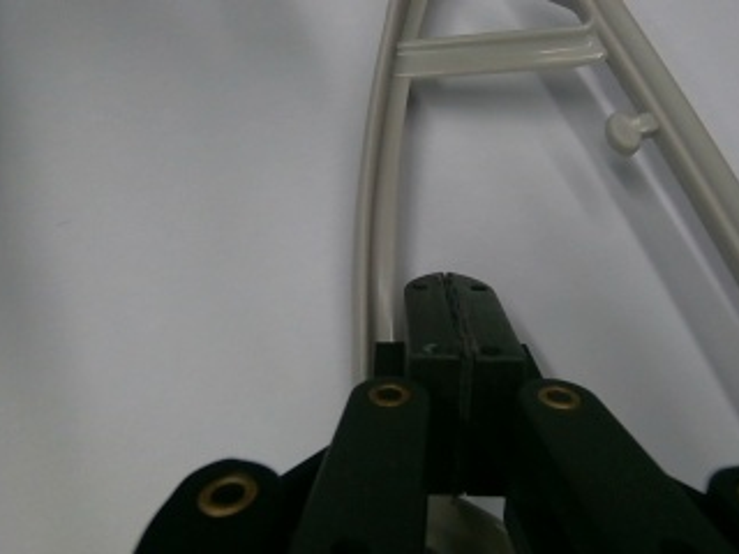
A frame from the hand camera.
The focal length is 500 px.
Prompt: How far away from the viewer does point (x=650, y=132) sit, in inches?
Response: 4.3

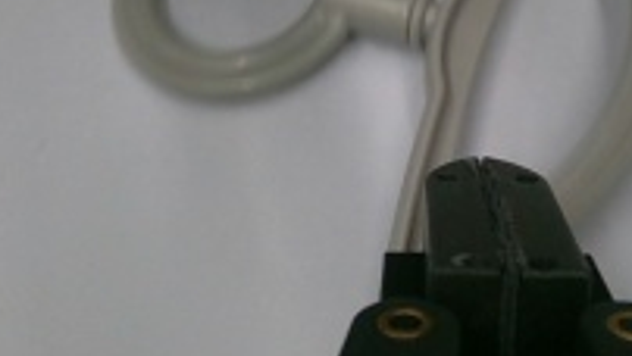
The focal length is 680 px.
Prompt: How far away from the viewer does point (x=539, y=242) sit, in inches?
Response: 3.1

